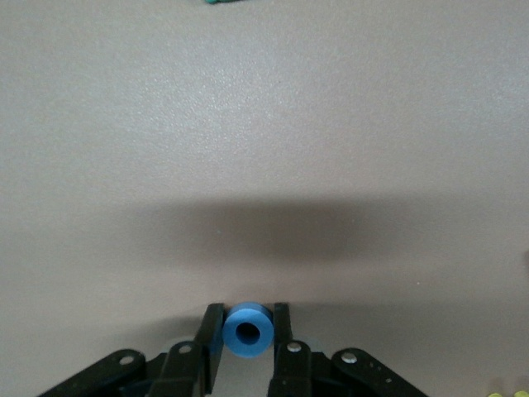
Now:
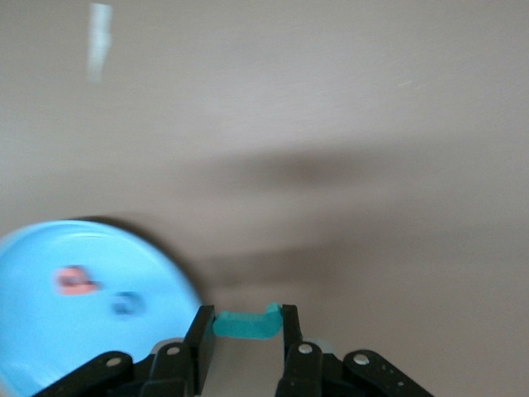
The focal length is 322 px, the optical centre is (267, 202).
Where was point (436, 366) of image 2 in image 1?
[165, 237]
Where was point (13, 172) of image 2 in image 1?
out of view
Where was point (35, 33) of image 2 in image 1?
out of view
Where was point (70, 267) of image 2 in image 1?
out of view
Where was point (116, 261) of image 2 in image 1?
out of view
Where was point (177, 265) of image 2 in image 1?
out of view
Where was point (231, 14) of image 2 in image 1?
out of view
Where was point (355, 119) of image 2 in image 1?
out of view
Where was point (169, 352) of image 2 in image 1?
on the gripper
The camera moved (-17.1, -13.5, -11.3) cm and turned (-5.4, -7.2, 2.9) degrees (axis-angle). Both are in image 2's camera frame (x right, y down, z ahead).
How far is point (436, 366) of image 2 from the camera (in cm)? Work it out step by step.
Match in image 1: (165, 237)
Lens distortion: small
With the camera's turn undone = (165, 237) rotated by (5.4, 7.2, -2.9) degrees = (210, 210)
Disparity in x = 210 − 436 = -226 px
Pixels from centre = 210 − 267 = -57 px
Depth = (focal length × move right − pixels from centre × move ahead) ÷ disparity = (322 × (-17.1) − (-57) × (-11.3)) ÷ (-226) = (-5506.2 − 644.1) ÷ (-226) = -6150.3 ÷ (-226) = 27.2 cm
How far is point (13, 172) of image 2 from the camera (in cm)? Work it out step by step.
Match in image 1: out of view, so can't triangulate
Estimated depth ≈ 26.2 cm
